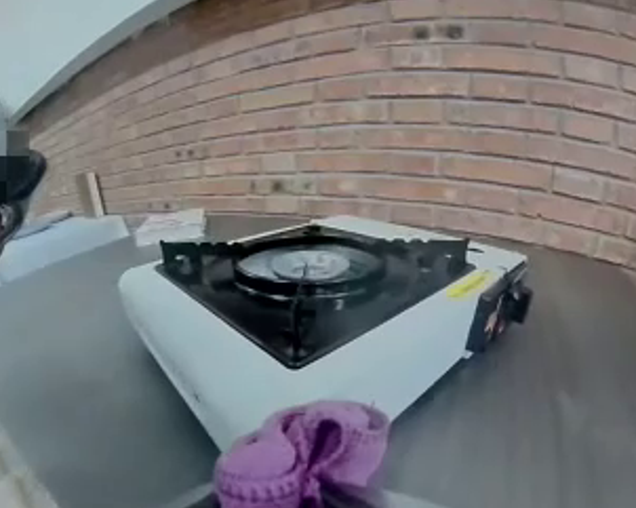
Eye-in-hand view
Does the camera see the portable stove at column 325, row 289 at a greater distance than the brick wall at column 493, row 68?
no
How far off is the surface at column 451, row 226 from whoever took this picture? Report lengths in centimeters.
~75.1 centimetres
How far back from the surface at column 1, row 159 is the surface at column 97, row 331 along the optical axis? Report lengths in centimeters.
~23.1 centimetres
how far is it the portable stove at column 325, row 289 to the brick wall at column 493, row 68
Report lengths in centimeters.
~69.6 centimetres
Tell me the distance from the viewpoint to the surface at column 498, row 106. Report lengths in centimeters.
~64.4 centimetres
